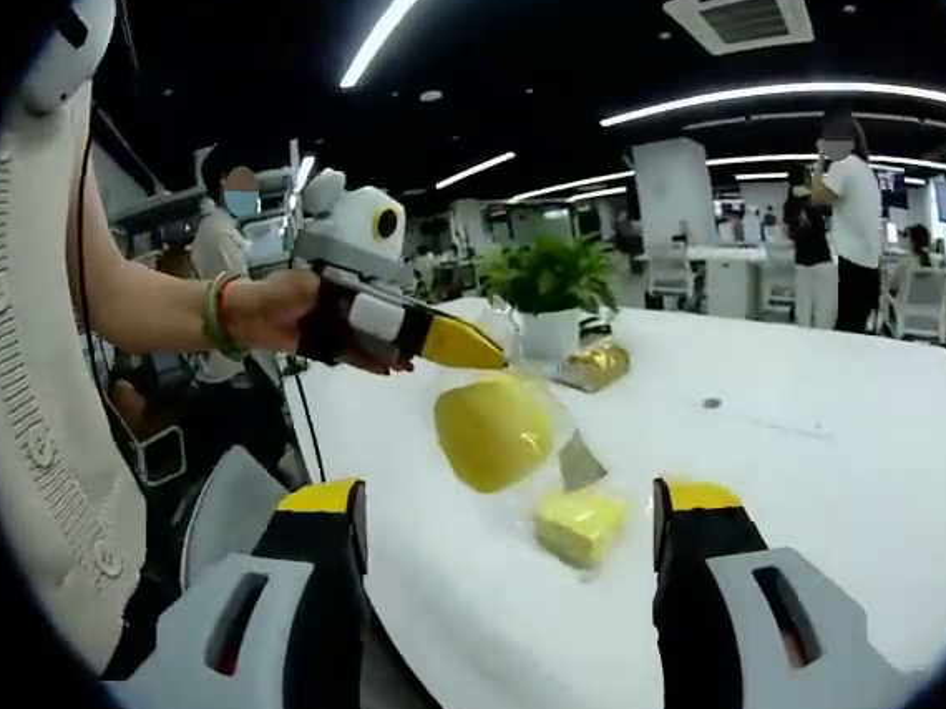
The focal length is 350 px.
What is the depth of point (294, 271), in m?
0.215
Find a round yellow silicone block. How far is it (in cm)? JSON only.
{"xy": [493, 422], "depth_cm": 20.3}
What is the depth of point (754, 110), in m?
3.202
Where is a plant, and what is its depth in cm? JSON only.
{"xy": [548, 276], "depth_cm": 79.9}
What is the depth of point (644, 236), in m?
4.969
